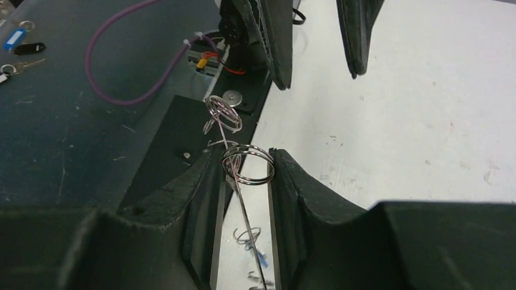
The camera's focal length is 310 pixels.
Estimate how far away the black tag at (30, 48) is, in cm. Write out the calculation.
Real size ≈ 5.5 cm
Opposite edges: (13, 50), (45, 47)
Apparent size = √((45 - 13)² + (50 - 47)²) = 32 px
Depth = focal length · real size / apparent size = 310 · 5.5 / 32 = 53.3 cm
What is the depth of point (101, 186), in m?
0.411
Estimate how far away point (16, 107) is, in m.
0.473
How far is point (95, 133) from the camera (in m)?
0.449
